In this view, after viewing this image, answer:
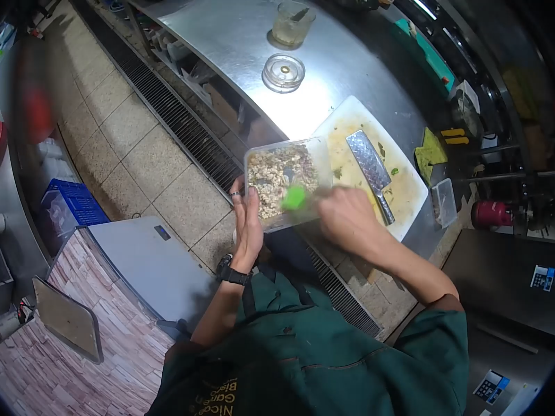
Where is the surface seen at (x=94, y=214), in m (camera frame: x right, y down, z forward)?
(-1.049, 0.038, 0.891)

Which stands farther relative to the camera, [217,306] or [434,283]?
[217,306]

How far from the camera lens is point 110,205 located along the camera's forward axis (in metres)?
1.111

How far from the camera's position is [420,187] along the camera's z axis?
0.626m

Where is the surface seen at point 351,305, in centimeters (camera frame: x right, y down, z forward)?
(57.9, 75.4, 146.0)

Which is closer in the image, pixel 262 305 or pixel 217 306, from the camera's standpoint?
pixel 217 306

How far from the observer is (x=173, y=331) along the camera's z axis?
19.00 inches

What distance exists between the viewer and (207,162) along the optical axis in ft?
4.317

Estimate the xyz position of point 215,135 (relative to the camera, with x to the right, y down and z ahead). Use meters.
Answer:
(-0.390, -0.466, 1.263)

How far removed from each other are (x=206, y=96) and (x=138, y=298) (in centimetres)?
104.1

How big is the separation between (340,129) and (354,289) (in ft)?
4.252

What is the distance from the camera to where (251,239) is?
1.150 ft

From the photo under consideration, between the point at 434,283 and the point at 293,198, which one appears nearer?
the point at 434,283

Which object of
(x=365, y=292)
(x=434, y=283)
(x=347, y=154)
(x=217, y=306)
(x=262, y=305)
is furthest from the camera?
(x=365, y=292)

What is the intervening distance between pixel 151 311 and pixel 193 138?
1128mm

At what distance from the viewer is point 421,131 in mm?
639

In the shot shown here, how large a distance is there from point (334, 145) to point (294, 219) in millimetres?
271

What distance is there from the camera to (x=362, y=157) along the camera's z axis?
0.568m

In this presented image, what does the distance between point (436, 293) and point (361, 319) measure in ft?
4.930

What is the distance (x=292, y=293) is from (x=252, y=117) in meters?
0.724

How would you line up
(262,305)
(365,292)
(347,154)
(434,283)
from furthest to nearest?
(365,292), (347,154), (262,305), (434,283)

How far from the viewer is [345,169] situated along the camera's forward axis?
564 millimetres

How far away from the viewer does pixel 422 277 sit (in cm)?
25.6
